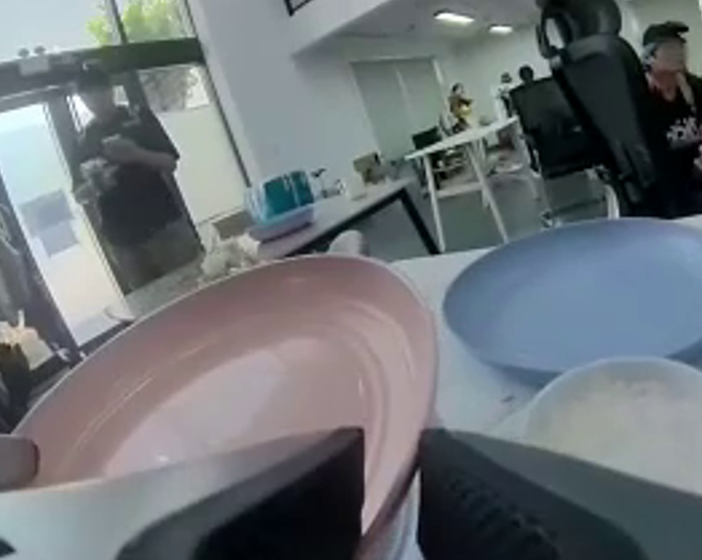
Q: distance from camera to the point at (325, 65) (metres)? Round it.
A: 5.29
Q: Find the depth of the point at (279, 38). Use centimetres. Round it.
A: 469
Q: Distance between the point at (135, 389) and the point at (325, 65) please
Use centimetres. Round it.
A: 596
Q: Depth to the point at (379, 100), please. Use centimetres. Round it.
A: 616
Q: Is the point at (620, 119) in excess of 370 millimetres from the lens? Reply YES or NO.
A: YES
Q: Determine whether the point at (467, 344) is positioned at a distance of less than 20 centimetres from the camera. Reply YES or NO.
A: NO
